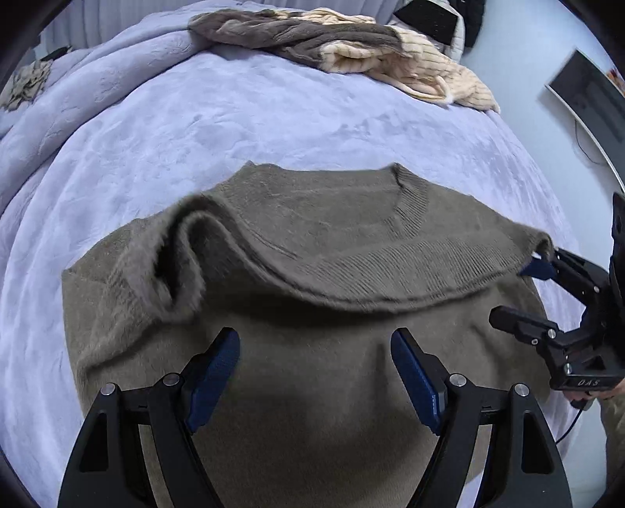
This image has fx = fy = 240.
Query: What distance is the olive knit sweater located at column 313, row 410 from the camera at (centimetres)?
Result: About 12.1 centimetres.
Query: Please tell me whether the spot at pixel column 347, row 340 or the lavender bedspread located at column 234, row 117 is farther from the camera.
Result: The lavender bedspread located at column 234, row 117.
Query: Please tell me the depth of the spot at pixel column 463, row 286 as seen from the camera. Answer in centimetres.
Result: About 15.6 centimetres.
